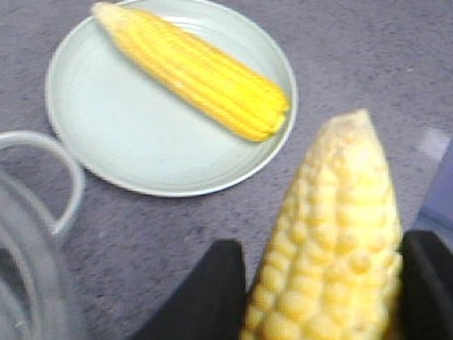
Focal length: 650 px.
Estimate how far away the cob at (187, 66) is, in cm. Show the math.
Real span ≈ 18.0 cm
Edge pixels: (92, 8), (282, 124)
Span in the image = √((282 - 92)² + (124 - 8)²) = 223 px
Distance from the camera = focal length · real span / span in the image = 650 · 18.0 / 223 = 52.5 cm
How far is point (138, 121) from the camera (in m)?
0.516
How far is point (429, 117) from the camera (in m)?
0.605
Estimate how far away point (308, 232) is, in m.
0.104
